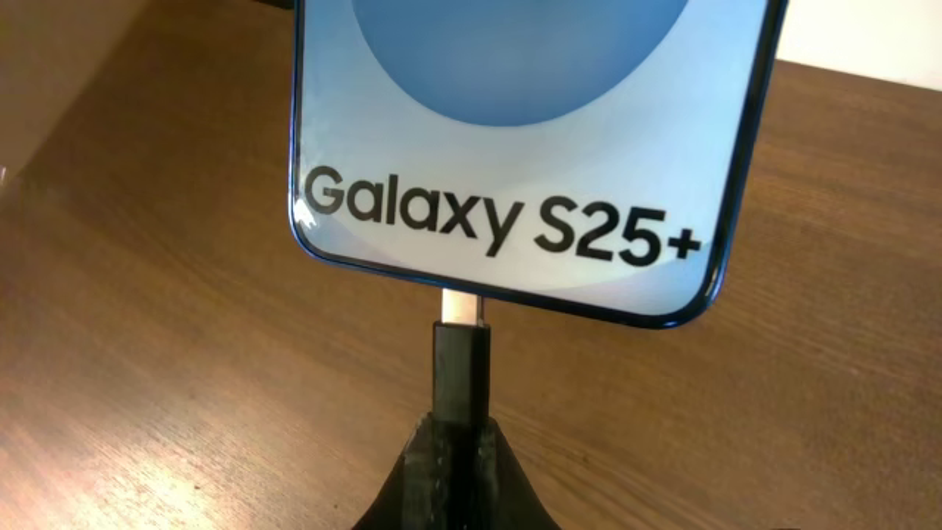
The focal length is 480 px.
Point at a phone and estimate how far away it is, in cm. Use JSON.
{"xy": [524, 130], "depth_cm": 7.2}
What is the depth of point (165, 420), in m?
0.452
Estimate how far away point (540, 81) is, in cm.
7.0
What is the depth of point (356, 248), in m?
0.083
